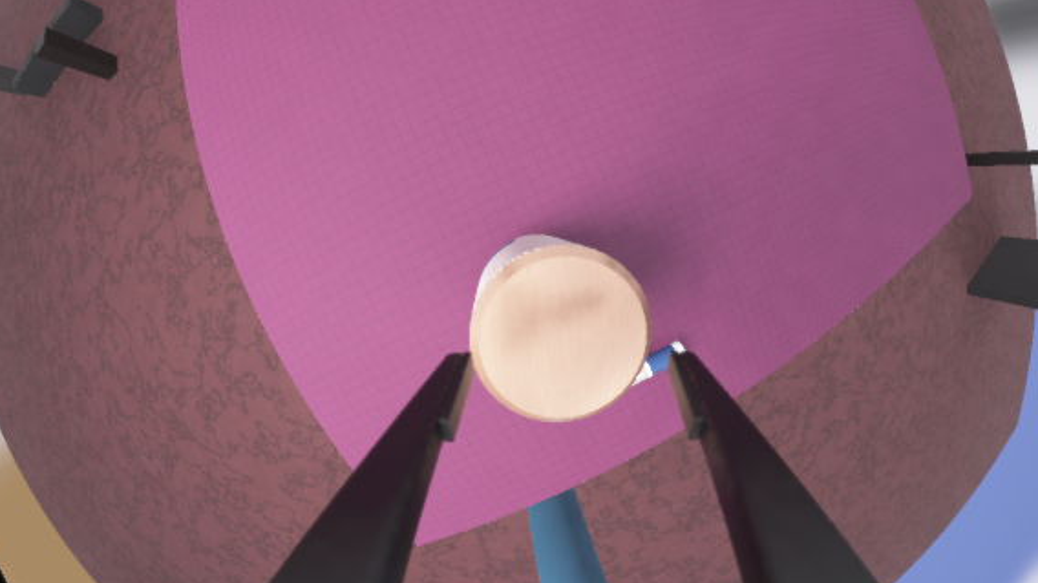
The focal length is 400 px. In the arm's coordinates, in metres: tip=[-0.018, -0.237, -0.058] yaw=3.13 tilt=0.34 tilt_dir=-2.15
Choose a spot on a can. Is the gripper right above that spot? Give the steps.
Can: pixel (558, 329)
Where the gripper would land: (550, 325)
Gap right in the picture ≈ 0.003 m
Gap up in the picture ≈ -0.002 m
Picture right, in the arm's axes = (cos(yaw), sin(yaw)) = (cos(3.13), sin(3.13)) = (-1.000, 0.012)
Picture up, in the arm's axes = (-sin(yaw), cos(yaw)) = (-0.012, -1.000)
Move = gap right × picture right + gap up × picture up = 0.003 × (-1.000, 0.012) + (-0.002) × (-0.012, -1.000) = (-0.003, 0.002) m
Target = tip + move = (-0.018, -0.237) + (-0.003, 0.002) = (-0.021, -0.235) m
Distance to move = √((-0.003)² + 0.002²) = 0.004 m
Lined up (within 0.02 m)? 0.004 < 0.02, so yes
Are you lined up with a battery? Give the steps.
Battery: pixel (658, 360)
Where the gripper would land: (550, 325)
Gap right in the picture ≈ 0.088 m
Gap up in the picture ≈ -0.057 m
Picture right, in the arm's axes = (cos(yaw), sin(yaw)) = (cos(3.13), sin(3.13)) = (-1.000, 0.012)
Picture up, in the arm's axes = (-sin(yaw), cos(yaw)) = (-0.012, -1.000)
Move = gap right × picture right + gap up × picture up = 0.088 × (-1.000, 0.012) + (-0.057) × (-0.012, -1.000) = (-0.087, 0.058) m
Target = tip + move = (-0.018, -0.237) + (-0.087, 0.058) = (-0.105, -0.179) m
Distance to move = √((-0.087)² + 0.058²) = 0.105 m
Lined up (within 0.02 m)? 0.105 ≥ 0.02, so no
